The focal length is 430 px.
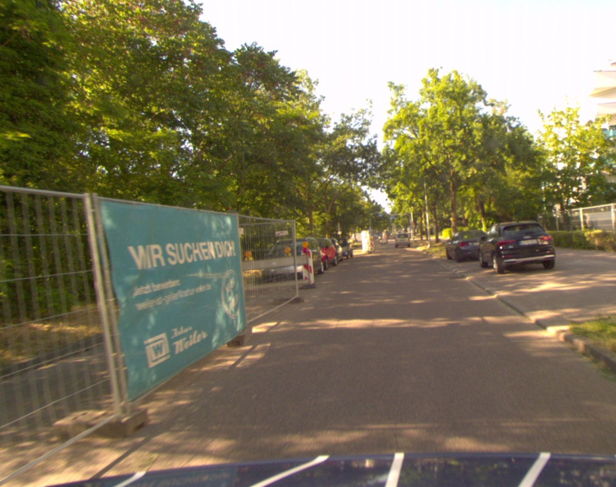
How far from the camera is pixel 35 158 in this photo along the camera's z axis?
10272 millimetres

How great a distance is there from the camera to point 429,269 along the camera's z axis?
17.8 m

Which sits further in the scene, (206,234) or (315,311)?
(315,311)

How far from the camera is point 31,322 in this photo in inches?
407

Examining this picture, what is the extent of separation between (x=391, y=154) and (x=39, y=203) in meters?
27.1

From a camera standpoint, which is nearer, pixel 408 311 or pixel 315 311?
pixel 408 311

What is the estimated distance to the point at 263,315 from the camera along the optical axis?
10.3 meters

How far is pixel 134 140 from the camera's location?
12125 mm

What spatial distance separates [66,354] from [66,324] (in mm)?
2506

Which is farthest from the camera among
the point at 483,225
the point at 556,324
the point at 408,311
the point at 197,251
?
the point at 483,225

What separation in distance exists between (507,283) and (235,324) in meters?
7.99

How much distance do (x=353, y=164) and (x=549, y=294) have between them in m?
23.9

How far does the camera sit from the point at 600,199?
84.8 ft

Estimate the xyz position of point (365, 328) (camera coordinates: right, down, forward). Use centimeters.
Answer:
(110, 151, 771)

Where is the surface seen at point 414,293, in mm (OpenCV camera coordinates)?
(2970, 1368, 11342)

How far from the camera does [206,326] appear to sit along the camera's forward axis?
5634 millimetres

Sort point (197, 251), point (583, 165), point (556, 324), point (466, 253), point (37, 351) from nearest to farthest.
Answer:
point (197, 251), point (556, 324), point (37, 351), point (466, 253), point (583, 165)

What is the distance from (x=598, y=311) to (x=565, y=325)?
1.10 meters

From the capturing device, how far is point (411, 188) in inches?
1624

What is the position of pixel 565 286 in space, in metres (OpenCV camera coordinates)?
(6.32, 1.07, 9.48)

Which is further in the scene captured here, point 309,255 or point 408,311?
point 309,255

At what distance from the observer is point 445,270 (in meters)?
17.3

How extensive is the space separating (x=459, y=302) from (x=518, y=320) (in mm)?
2365
